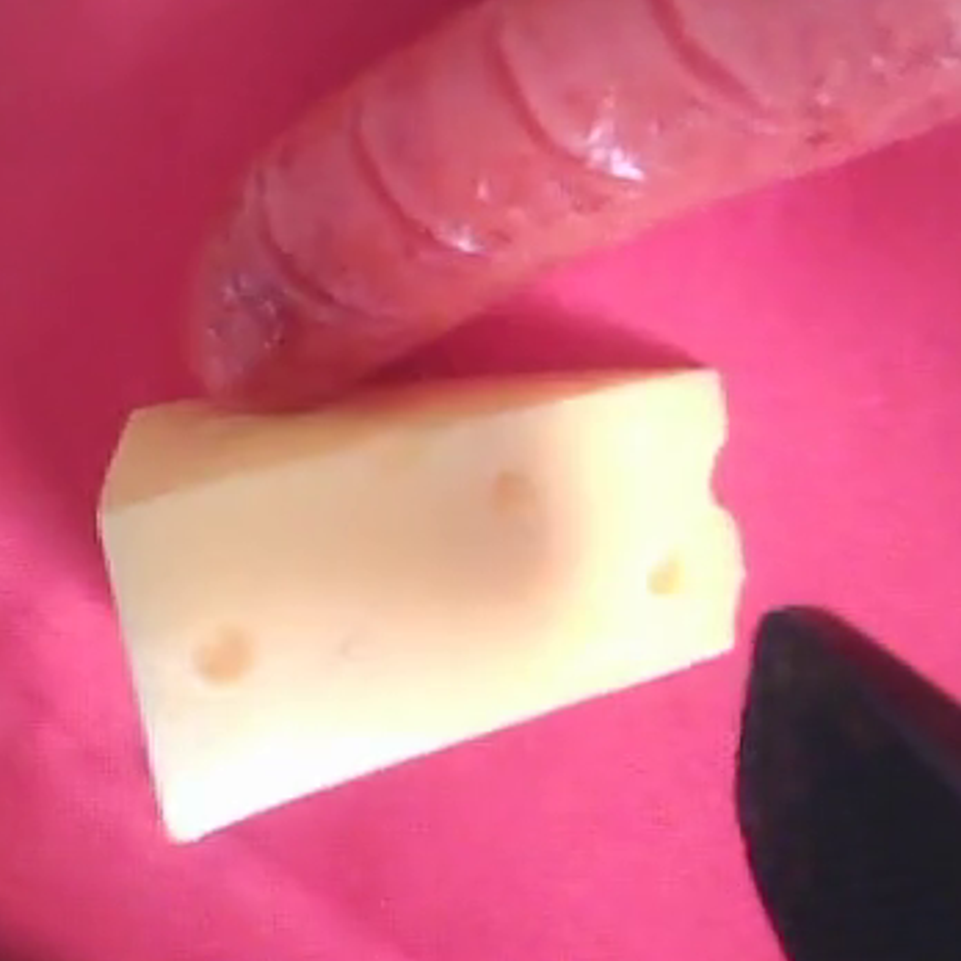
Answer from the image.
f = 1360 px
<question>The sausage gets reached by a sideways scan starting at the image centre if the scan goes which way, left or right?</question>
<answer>right</answer>
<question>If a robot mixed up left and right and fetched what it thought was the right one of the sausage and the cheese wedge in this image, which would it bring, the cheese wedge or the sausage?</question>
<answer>the cheese wedge</answer>
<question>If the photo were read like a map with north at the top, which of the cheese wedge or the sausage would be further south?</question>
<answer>the cheese wedge</answer>
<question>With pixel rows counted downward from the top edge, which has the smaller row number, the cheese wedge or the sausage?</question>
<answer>the sausage</answer>
